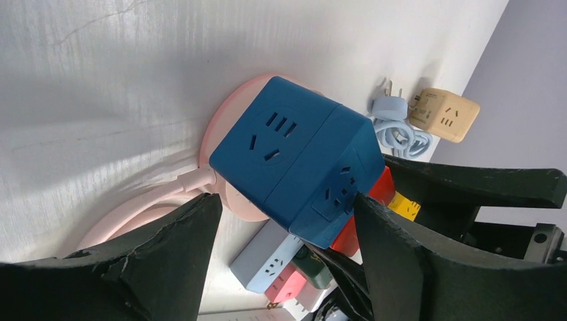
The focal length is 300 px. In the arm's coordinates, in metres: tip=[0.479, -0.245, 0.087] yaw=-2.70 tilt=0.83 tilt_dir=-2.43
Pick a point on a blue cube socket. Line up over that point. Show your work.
Blue cube socket: at (295, 157)
Spot straight below the gripper: (214, 146)
Error right in the image ≈ 0.003 m
Error up in the image ≈ 0.026 m, after correcting for the viewing angle (in raw pixels, the point is below the landing spot)
Image right, in the arm's axes = (cos(yaw), sin(yaw)) = (cos(-2.70), sin(-2.70)) = (-0.904, -0.427)
Image up, in the arm's axes = (-sin(yaw), cos(yaw)) = (0.427, -0.904)
Move = error right × image right + error up × image up = 0.003 × (-0.904, -0.427) + 0.026 × (0.427, -0.904) = (0.008, -0.025) m
New position = tip + move = (0.479, -0.245) + (0.008, -0.025) = (0.487, -0.270) m
Distance to move = √(0.008² + (-0.025)²) = 0.026 m
Lined up already (within 0.02 m)? 0.026 ≥ 0.02, so no
